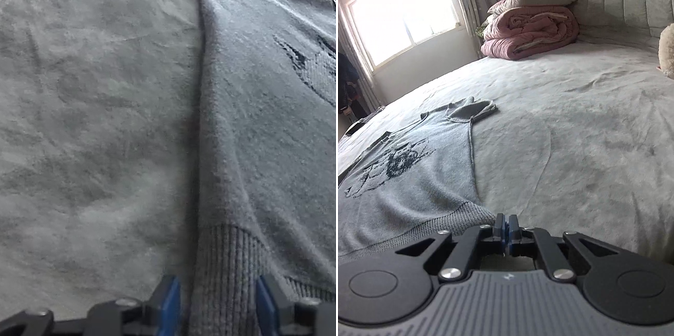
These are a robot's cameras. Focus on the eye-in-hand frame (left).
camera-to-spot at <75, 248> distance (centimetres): 17
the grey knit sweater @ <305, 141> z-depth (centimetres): 28
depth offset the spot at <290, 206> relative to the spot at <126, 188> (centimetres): 4
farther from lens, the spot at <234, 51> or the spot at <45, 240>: spot at <234, 51>
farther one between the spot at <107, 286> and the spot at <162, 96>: spot at <162, 96>
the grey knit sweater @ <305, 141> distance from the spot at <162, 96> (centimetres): 11
